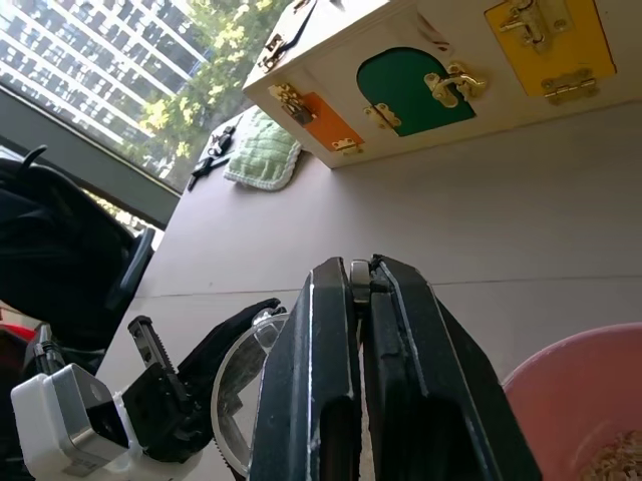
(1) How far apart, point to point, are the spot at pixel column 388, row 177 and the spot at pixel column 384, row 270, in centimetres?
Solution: 29.3
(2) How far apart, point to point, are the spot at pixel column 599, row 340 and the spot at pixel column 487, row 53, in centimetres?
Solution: 17.5
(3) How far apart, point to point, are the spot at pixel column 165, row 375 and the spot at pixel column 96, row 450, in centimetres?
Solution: 5.0
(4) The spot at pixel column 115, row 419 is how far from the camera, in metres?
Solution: 0.194
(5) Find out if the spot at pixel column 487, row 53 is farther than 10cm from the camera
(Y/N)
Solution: Y
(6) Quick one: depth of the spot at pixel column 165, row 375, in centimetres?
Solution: 22.2
